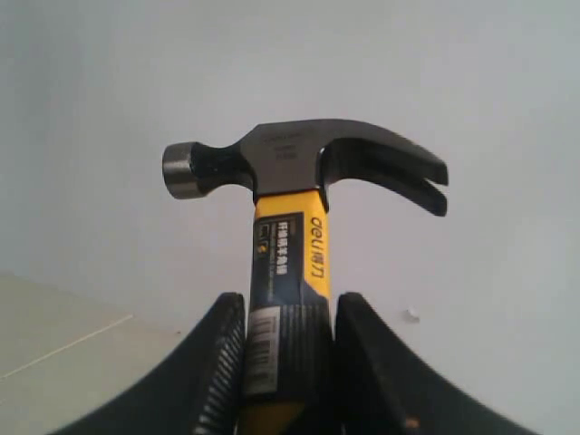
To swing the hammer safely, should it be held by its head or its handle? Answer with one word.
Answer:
Handle
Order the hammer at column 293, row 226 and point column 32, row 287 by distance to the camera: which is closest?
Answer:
the hammer at column 293, row 226
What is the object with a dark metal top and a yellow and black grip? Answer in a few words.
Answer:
A claw hammer
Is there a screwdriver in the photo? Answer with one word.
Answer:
No
